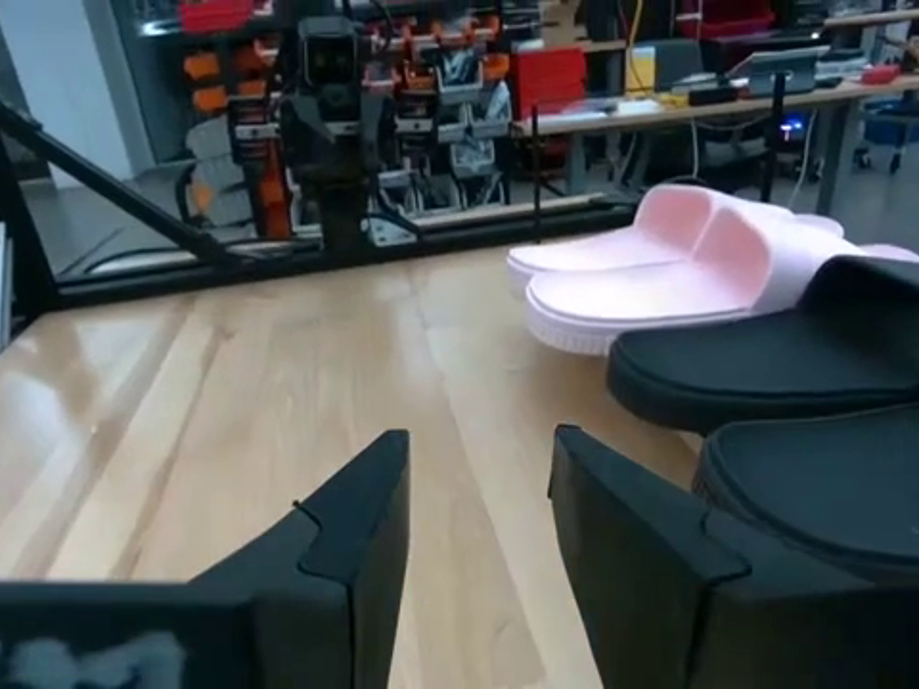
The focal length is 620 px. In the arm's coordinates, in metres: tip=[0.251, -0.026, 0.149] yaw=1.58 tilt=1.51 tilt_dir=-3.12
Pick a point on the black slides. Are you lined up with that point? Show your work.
Black slides: pixel (839, 400)
Going straight down, the gripper lands: below the image
Offset right in the image ≈ 0.163 m
Offset up in the image ≈ 0.145 m
Image right, in the arm's axes = (cos(yaw), sin(yaw)) = (cos(1.58), sin(1.58)) = (-0.009, 1.000)
Image up, in the arm's axes = (-sin(yaw), cos(yaw)) = (-1.000, -0.009)
Move = offset right × image right + offset up × image up = 0.163 × (-0.009, 1.000) + 0.145 × (-1.000, -0.009) = (-0.146, 0.162) m
Target = tip + move = (0.251, -0.026) + (-0.146, 0.162) = (0.105, 0.136) m
Distance to move = √((-0.146)² + 0.162²) = 0.218 m
Lined up (within 0.02 m)? 0.218 ≥ 0.02, so no
